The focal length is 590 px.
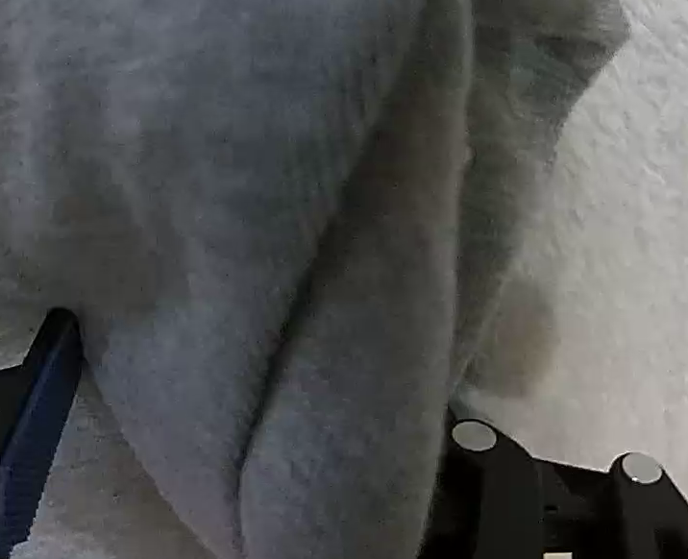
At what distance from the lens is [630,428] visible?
0.185 m

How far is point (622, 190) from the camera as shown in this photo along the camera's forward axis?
0.451 feet

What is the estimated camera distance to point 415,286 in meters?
0.083

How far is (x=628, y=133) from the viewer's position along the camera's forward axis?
0.424ft

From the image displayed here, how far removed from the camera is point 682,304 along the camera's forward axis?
155 millimetres

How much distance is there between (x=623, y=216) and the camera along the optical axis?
142 millimetres

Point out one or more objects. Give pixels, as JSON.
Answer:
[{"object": "grey fleece garment", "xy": [107, 31]}]

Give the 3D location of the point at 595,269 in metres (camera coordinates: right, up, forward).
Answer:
(0.068, 0.000, 0.151)

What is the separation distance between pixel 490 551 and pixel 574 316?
10.4 cm

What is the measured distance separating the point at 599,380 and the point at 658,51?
3.85 inches

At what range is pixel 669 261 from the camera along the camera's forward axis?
5.80 inches

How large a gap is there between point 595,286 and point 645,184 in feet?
0.102

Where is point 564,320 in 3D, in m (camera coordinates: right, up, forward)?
(0.063, -0.013, 0.160)

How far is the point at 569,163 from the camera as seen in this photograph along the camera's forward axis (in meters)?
0.135
